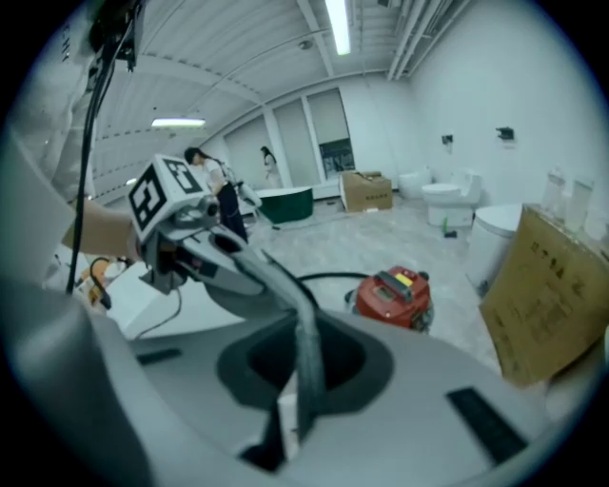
further back: pixel x=384, y=214 or the vacuum cleaner at pixel x=392, y=295 ... pixel x=384, y=214
pixel x=422, y=205 range from camera ... 6.5 ft
pixel x=288, y=182 distance from viewpoint ... 12.2 ft
